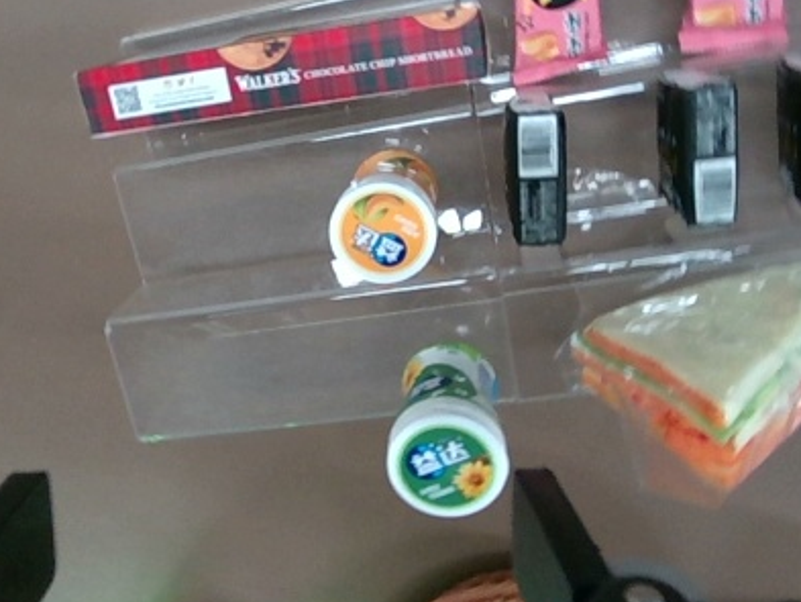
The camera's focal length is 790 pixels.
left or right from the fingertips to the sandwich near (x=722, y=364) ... Right.
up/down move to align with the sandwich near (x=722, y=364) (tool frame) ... 34 millimetres down.
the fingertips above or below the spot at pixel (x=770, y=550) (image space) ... Above.
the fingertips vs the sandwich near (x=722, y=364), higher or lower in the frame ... Lower.
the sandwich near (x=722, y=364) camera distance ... 326 millimetres.
